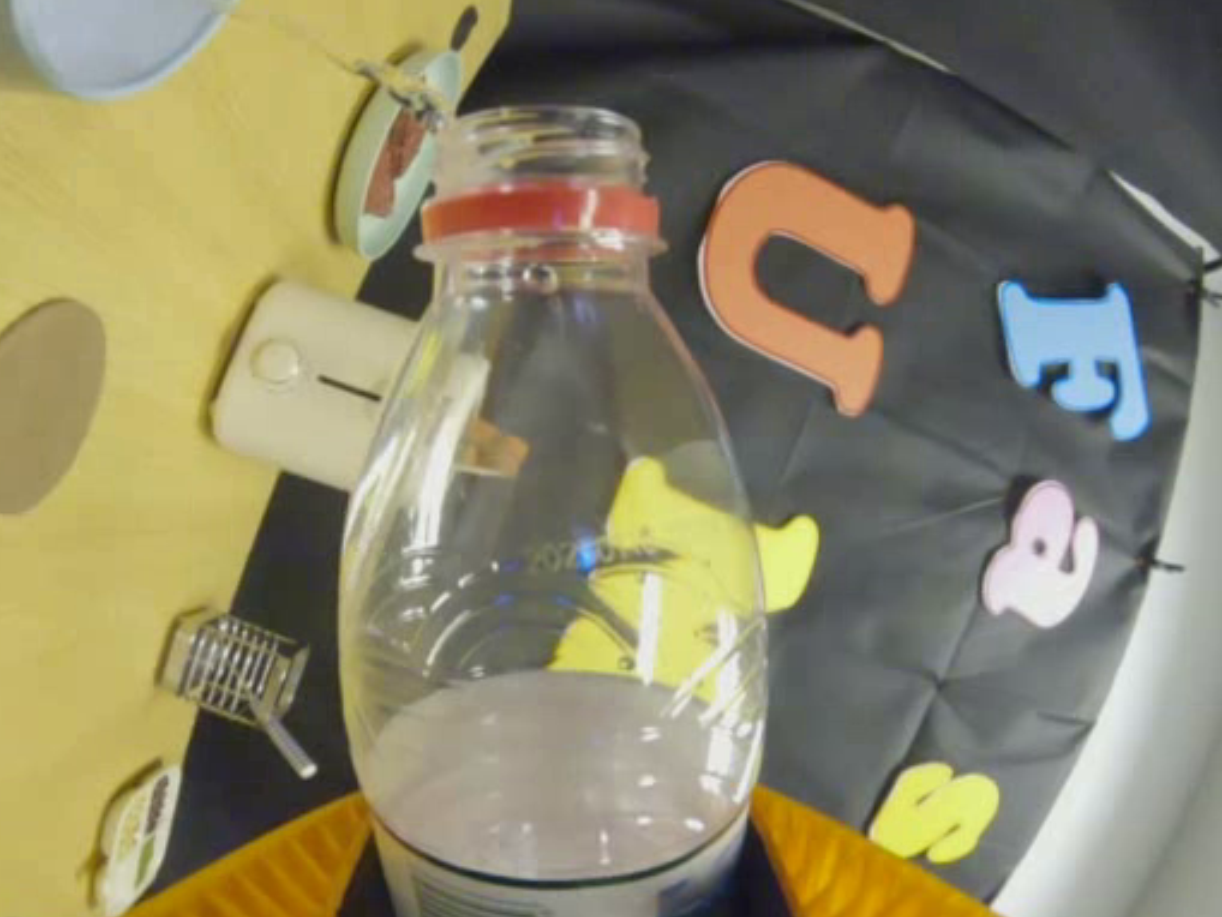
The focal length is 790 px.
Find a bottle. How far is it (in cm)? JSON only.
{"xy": [550, 601], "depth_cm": 9.1}
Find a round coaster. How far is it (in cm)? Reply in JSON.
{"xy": [30, 404], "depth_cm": 24.4}
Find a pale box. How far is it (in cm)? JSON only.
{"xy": [298, 380], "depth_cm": 44.2}
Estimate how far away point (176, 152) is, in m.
0.267
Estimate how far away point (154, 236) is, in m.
0.286
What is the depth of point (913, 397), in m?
0.997
